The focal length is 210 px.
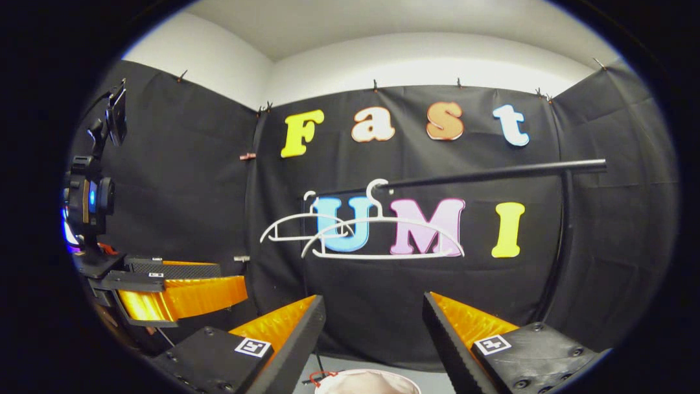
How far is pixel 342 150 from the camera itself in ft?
3.497

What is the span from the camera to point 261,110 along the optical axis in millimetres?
1301

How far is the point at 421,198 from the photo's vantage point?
897mm

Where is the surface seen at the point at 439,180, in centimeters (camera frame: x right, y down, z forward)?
(15.1, -3.4, 32.7)

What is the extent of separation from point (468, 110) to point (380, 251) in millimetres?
962

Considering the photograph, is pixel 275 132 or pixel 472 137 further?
pixel 275 132

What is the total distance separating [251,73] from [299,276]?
2.131m

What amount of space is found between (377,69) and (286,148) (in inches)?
41.11

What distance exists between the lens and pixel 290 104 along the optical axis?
1.237 m

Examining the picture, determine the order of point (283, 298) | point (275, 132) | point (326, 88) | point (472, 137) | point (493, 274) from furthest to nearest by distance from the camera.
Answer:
1. point (326, 88)
2. point (275, 132)
3. point (283, 298)
4. point (472, 137)
5. point (493, 274)

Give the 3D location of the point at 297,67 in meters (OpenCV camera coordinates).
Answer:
(-0.577, -1.498, 1.674)

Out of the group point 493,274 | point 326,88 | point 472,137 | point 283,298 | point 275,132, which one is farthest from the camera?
point 326,88

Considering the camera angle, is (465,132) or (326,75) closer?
(465,132)

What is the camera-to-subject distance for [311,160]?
3.651 ft

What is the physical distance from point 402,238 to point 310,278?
1.801 feet

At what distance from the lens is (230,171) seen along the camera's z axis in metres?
1.114

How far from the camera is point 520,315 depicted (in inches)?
24.89

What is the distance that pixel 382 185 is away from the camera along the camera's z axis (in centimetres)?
43.8

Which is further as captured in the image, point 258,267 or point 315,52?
point 315,52

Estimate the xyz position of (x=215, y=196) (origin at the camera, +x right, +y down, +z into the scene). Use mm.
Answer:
(-793, -11, 1027)

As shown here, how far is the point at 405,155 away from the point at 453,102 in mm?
460

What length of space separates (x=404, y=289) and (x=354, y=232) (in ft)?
1.303

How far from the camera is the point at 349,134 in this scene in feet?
3.527
